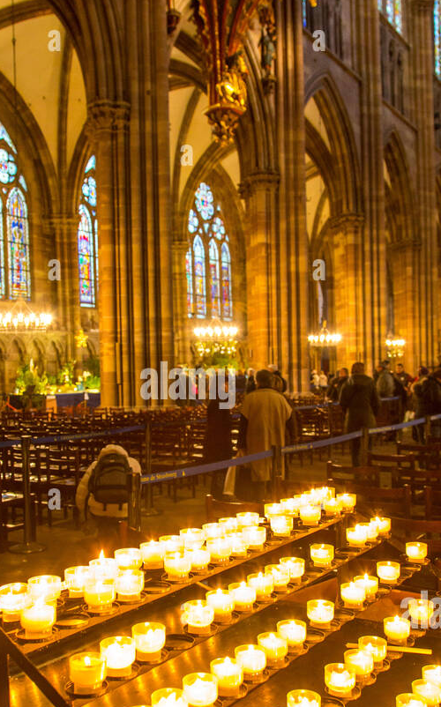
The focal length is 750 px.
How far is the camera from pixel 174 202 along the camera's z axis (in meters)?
31.5

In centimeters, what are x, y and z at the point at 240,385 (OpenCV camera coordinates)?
(53, 90, 2030)

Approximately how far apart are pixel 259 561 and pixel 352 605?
1032mm

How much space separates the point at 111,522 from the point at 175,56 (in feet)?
70.3

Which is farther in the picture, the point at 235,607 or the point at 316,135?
the point at 316,135

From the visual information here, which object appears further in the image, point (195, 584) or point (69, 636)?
point (195, 584)

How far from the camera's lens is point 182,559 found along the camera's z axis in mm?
2671

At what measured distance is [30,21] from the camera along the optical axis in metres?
22.0

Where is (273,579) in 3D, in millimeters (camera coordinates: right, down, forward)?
(209, 886, 2858)

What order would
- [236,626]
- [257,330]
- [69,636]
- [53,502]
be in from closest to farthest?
[69,636], [236,626], [53,502], [257,330]

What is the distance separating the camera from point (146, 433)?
352 inches

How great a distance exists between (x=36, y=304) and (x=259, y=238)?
9015 millimetres

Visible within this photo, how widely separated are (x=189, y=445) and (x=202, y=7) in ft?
28.2

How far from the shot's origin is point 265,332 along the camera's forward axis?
19.7 metres

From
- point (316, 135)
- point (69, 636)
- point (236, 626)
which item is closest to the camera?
point (69, 636)

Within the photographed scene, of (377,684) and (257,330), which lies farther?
(257,330)

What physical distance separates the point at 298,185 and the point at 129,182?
268 inches

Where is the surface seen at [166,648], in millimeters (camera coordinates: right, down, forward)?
(-174, 953, 2324)

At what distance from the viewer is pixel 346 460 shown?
13392 mm

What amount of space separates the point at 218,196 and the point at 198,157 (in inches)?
133

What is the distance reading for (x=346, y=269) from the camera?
969 inches

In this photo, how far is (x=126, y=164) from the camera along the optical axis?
15019 millimetres

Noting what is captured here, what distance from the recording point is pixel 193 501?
9230 mm
